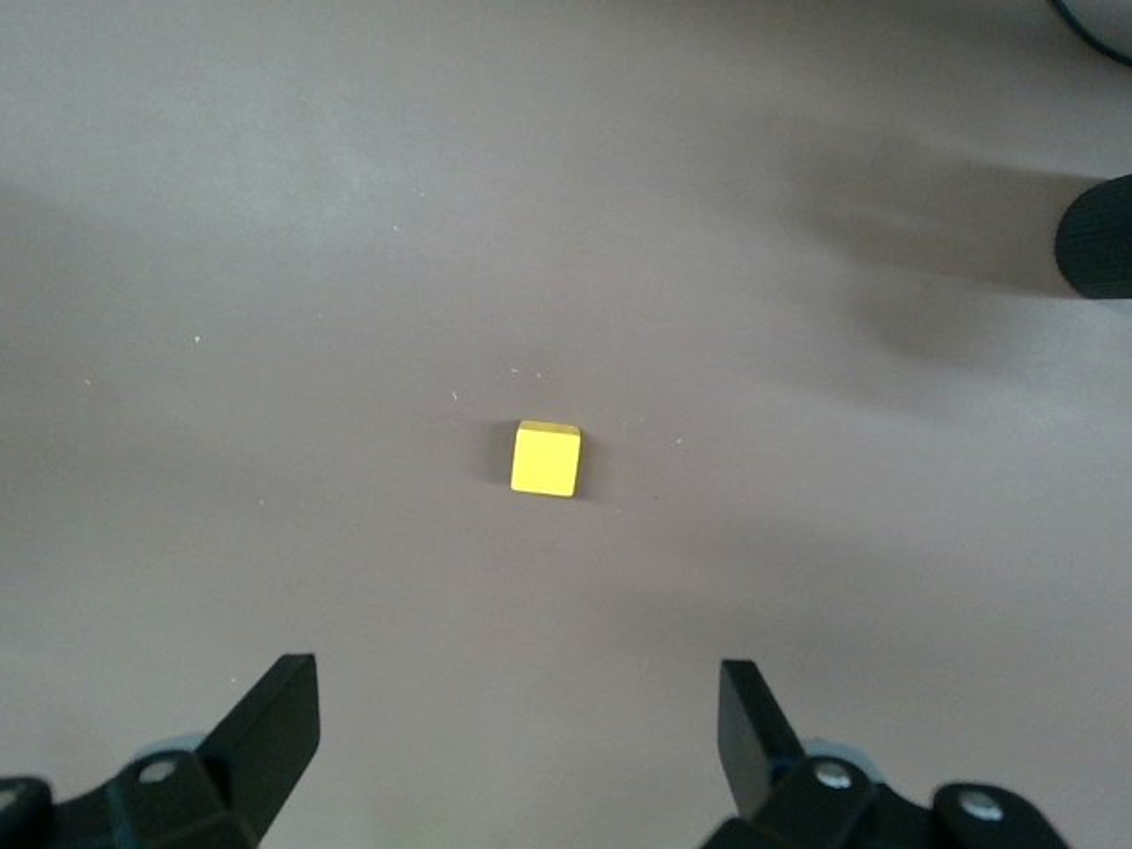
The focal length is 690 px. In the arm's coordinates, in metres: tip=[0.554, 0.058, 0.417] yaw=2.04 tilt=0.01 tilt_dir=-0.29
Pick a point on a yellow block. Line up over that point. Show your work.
Yellow block: at (549, 446)
Spot straight below the gripper: (556, 444)
Error right in the image ≈ -0.005 m
Error up in the image ≈ -0.002 m
Image right, in the arm's axes = (cos(yaw), sin(yaw)) = (cos(2.04), sin(2.04)) = (-0.452, 0.892)
Image up, in the arm's axes = (-sin(yaw), cos(yaw)) = (-0.892, -0.452)
Move = error right × image right + error up × image up = -0.005 × (-0.452, 0.892) + (-0.002) × (-0.892, -0.452) = (0.004, -0.004) m
Goal = tip + move = (0.554, 0.058) + (0.004, -0.004) = (0.558, 0.054) m
Distance to move = √(0.004² + (-0.004)²) = 0.006 m
Lined up to begin with (within 0.02 m)? 0.006 < 0.02, so yes
